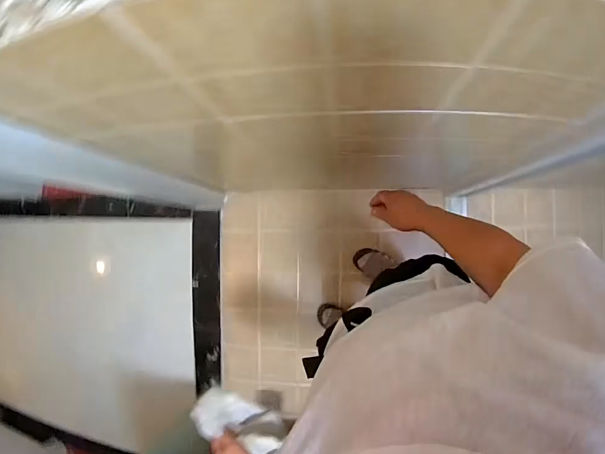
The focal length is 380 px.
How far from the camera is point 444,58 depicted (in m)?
0.326

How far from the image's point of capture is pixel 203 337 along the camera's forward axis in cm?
140.2

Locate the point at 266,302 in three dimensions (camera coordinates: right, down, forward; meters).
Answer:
(-0.134, 0.285, 1.393)

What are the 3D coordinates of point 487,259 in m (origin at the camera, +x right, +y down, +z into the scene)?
(0.235, 0.043, 0.435)

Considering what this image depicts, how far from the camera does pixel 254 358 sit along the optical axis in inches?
54.60

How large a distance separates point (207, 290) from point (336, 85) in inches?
45.56

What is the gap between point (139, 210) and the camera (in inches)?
56.70

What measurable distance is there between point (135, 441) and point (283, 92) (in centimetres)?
170.4

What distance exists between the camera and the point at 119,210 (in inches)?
56.79

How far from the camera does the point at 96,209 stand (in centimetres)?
145.8

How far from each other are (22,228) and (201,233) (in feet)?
3.323

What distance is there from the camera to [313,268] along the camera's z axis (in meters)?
1.384

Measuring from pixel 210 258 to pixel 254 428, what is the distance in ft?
2.942

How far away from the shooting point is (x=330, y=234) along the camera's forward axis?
138.7cm

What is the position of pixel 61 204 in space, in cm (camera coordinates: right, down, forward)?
(-108.3, -9.3, 144.2)

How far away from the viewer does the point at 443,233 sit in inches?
20.87

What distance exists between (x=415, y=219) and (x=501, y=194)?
0.925 m

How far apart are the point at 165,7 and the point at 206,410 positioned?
2.144ft
